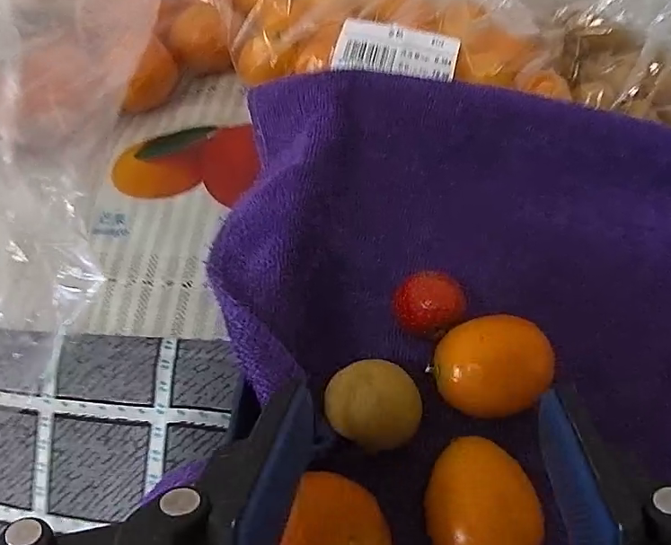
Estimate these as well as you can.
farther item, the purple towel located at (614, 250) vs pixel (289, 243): the purple towel located at (614, 250)
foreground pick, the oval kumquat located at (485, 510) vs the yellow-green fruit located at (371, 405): the oval kumquat
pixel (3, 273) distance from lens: 7 inches
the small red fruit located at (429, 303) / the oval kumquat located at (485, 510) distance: 3 inches
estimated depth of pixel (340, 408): 6 inches
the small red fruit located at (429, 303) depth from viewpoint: 7 inches
